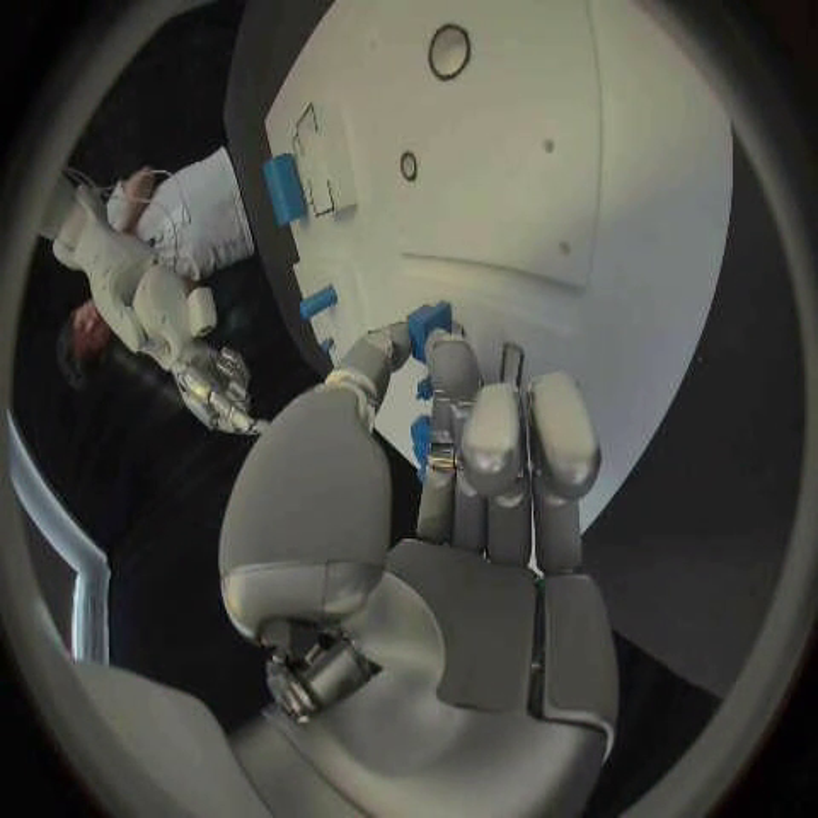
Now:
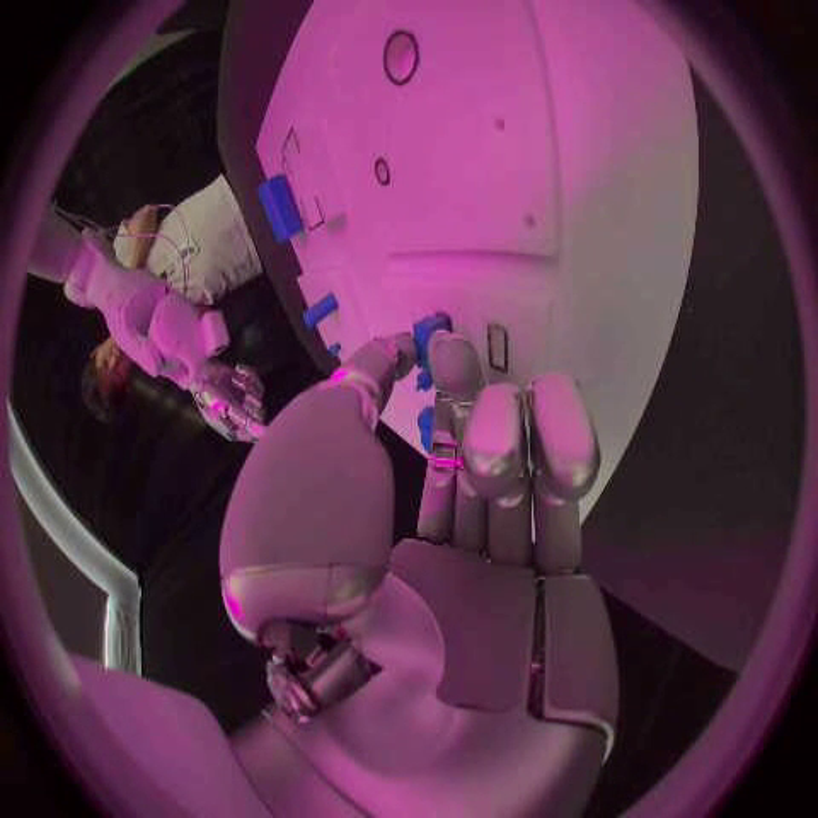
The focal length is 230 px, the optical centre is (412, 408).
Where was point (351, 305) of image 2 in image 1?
[352, 301]
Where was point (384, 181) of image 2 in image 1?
[409, 177]
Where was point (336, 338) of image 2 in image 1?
[330, 333]
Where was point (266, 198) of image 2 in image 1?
[271, 177]
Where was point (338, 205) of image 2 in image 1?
[352, 194]
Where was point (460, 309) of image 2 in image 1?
[473, 321]
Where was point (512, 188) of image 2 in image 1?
[551, 211]
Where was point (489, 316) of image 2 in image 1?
[506, 333]
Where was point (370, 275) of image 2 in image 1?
[378, 272]
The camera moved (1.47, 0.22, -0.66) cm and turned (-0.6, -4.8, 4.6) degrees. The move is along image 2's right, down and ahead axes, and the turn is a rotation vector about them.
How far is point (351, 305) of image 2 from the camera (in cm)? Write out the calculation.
In image 1: (352, 301)
Lens distortion: too large to triangulate
Depth ≈ 21.9 cm
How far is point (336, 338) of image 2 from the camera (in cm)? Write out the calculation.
In image 1: (330, 333)
Lens distortion: too large to triangulate
Depth ≈ 29.8 cm
